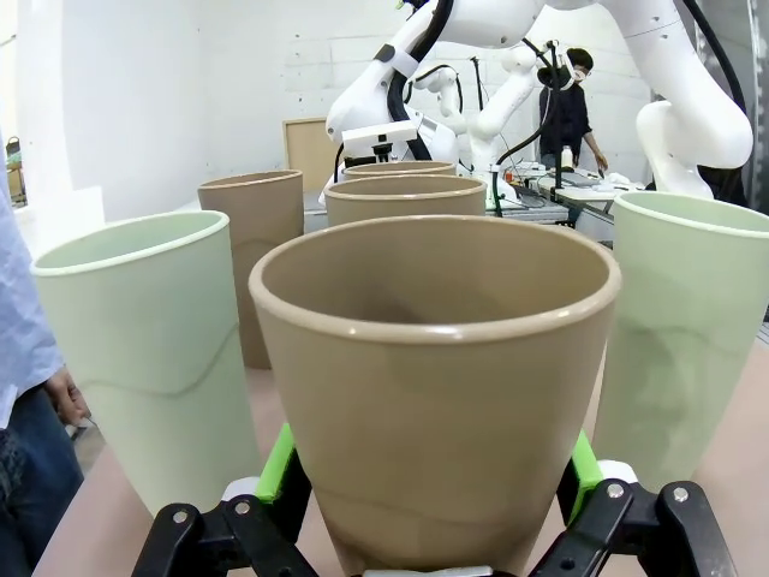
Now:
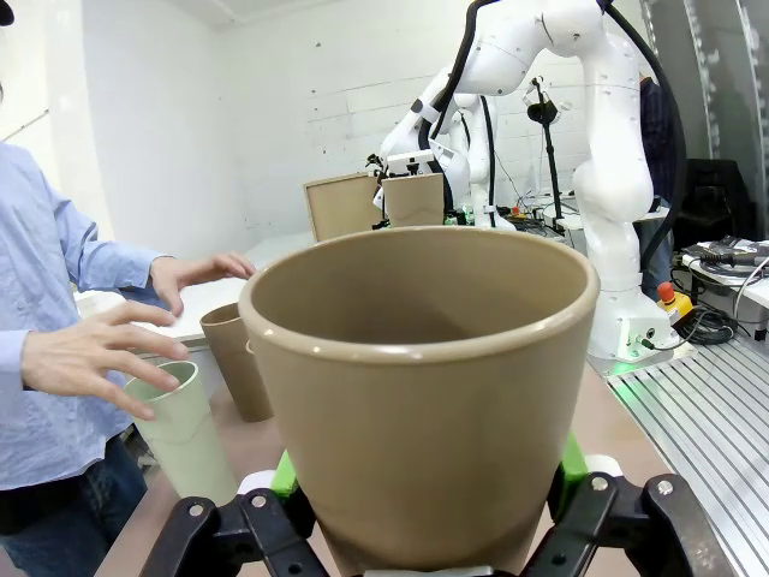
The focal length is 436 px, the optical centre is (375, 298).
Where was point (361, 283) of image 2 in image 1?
moved
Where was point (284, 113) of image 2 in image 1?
[262, 55]
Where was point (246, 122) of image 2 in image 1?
[221, 60]
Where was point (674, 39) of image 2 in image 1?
hidden
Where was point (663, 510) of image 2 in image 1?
on the gripper
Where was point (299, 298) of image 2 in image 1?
moved
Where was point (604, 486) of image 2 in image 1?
on the gripper
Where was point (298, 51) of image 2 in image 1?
out of view
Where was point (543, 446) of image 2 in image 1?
on the gripper
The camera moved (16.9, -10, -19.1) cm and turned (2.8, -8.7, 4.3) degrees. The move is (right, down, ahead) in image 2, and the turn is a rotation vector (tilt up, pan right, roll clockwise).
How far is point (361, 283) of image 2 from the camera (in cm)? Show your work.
In image 1: it moved, so can't triangulate
Estimated depth ~ 12.9 cm
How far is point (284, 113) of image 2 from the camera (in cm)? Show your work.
In image 1: (262, 55)
Lens distortion: too large to triangulate
Estimated depth ~ 259.8 cm
